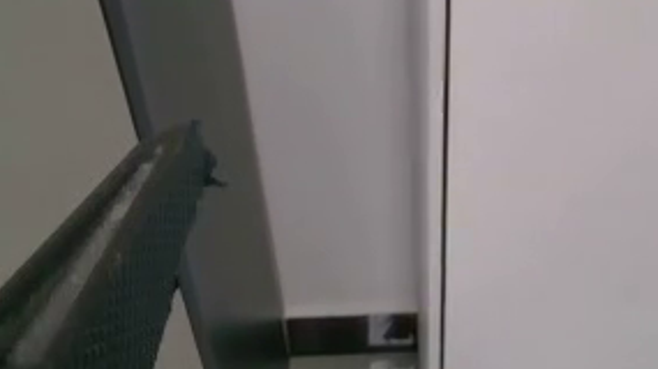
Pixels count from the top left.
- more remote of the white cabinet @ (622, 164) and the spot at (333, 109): spot at (333, 109)
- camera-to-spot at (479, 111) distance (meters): 0.390
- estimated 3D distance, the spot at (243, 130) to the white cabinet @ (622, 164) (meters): 0.332
